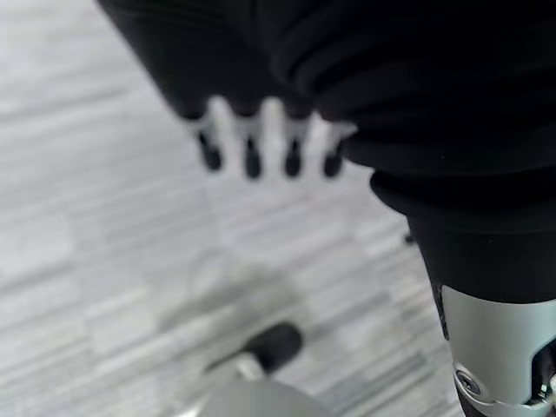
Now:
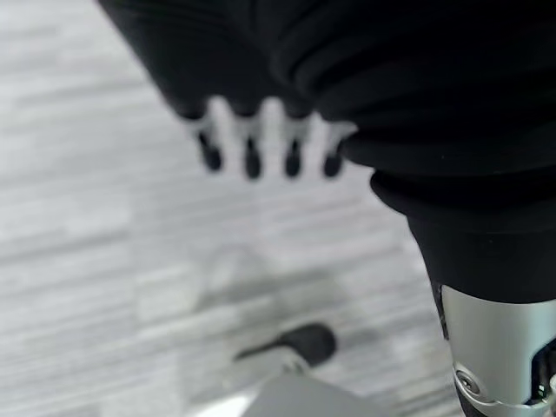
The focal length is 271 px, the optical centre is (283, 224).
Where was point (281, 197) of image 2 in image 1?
[232, 204]
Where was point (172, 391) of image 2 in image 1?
out of view
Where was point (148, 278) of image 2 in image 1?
[100, 308]
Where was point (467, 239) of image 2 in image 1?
on the gripper
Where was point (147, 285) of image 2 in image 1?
[99, 315]
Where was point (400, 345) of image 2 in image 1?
[362, 328]
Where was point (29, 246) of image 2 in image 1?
out of view
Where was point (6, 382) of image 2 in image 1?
out of view
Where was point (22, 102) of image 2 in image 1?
out of view
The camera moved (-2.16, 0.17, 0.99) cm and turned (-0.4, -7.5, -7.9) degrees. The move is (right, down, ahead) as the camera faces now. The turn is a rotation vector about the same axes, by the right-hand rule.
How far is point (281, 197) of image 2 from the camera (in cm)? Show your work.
In image 1: (232, 204)
Lens distortion: small
Without the rotation = (232, 204) rotated by (0.4, 7.5, 7.9) degrees = (271, 198)
Disparity in x = 271 - 281 = -10 px
Pixels from centre = 271 - 283 = -12 px
Depth = (focal length * move right - pixels from centre * move ahead) / disparity = (271 * (-2.16) - (-12) * 0.99) / (-10) = (-585.36 - (-11.88)) / (-10) = -573.48 / (-10) = 57.3 cm
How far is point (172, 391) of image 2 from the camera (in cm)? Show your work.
In image 1: out of view, so can't triangulate
Depth by eye ~ 44.2 cm
